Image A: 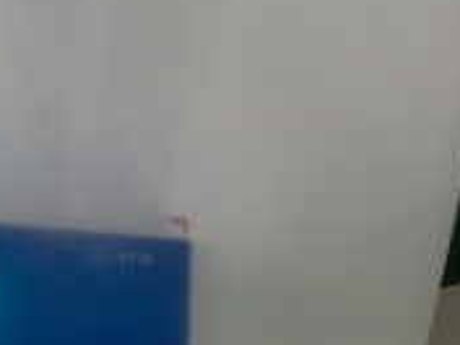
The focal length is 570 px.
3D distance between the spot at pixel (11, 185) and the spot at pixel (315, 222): 17cm.
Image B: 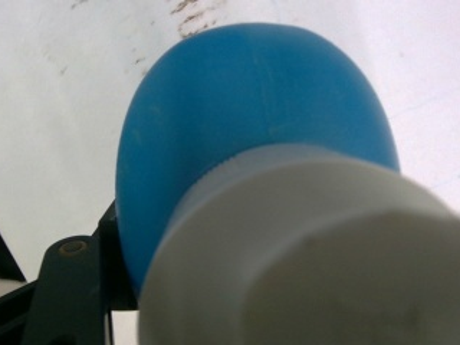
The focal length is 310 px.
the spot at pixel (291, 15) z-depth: 25cm.
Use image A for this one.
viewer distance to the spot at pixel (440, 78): 30cm.
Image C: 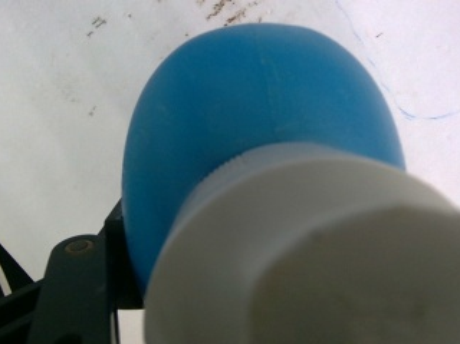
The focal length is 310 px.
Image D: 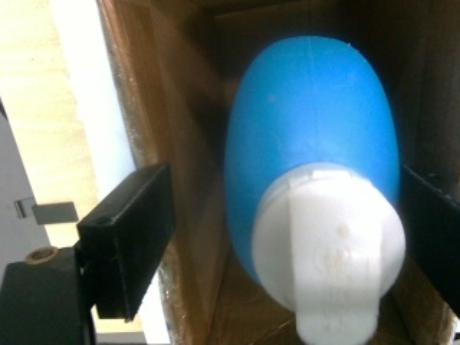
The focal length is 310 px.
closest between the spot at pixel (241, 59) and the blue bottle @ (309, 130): The blue bottle @ (309, 130).
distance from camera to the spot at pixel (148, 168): 9cm.
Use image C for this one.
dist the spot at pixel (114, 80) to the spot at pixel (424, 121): 22cm.
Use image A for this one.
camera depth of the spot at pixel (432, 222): 32cm.
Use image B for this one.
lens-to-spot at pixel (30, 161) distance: 26cm.
